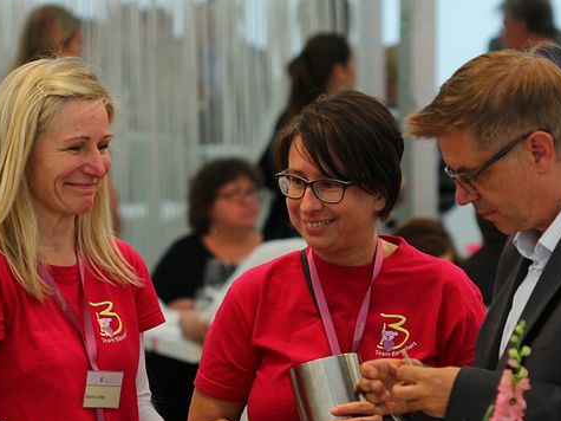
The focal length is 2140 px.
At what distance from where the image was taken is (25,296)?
3.77 metres

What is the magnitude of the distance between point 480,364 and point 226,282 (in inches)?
200

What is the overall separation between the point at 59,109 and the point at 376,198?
0.60 meters

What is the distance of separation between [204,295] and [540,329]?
5445mm

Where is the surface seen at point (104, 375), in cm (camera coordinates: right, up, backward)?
(-32, -30, -384)

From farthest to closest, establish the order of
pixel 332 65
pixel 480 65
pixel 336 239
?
pixel 332 65, pixel 336 239, pixel 480 65

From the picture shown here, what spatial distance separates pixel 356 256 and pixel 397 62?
593 centimetres

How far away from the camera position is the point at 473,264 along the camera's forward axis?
23.5 feet

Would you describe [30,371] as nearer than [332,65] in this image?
Yes

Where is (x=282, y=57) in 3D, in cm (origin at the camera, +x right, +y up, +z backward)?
(1, 75, -1054)

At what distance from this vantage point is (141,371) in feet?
13.8

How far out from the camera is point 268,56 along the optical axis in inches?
413

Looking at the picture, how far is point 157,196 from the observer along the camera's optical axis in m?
10.4

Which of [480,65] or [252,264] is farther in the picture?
[252,264]

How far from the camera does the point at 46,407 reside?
3750mm

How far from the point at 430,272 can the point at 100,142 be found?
663 millimetres

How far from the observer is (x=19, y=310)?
12.3ft

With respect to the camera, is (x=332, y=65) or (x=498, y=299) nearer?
(x=498, y=299)

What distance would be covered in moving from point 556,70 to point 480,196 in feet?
0.75

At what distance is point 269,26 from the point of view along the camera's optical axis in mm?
10515

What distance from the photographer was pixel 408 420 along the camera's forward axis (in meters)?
3.53

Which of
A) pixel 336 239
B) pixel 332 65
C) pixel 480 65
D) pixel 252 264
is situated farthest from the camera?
pixel 332 65

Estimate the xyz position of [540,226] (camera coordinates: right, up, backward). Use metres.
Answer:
(0.41, -0.02, -3.35)
